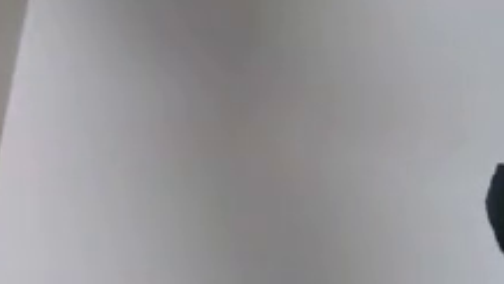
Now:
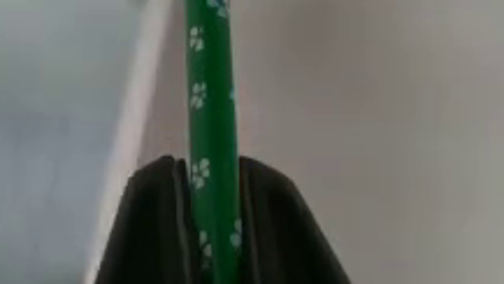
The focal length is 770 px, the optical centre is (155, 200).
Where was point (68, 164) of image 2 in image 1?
out of view
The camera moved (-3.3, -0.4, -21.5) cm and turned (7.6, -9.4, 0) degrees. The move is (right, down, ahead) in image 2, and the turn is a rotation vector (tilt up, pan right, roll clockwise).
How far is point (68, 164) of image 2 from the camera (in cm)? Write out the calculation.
In image 1: out of view, so can't triangulate
Depth by eye: about 106.9 cm
